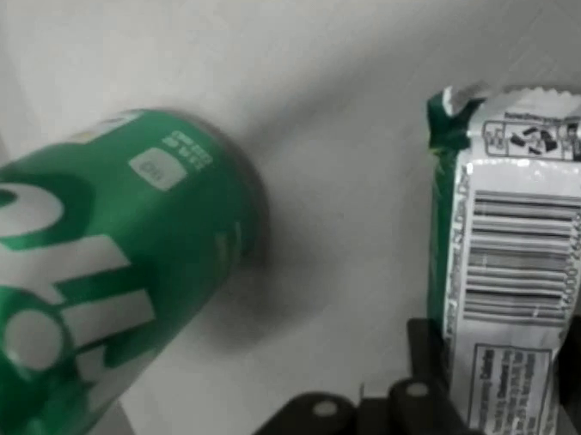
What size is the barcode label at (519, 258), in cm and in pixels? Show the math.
Physical span ≈ 2.6 cm
Endpoints: (467, 255), (580, 262)
Apparent span = √((580 - 467)² + (262 - 255)²) = 113 px
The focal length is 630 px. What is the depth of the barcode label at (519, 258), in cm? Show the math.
Depth = focal length × physical span / apparent span = 630 × 2.6 / 113 = 14.5 cm
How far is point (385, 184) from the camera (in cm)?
17.8
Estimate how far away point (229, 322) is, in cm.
22.1
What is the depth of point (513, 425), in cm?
16.5
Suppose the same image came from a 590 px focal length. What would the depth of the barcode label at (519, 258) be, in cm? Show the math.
Depth = focal length × physical span / apparent span = 590 × 2.6 / 113 = 13.6 cm
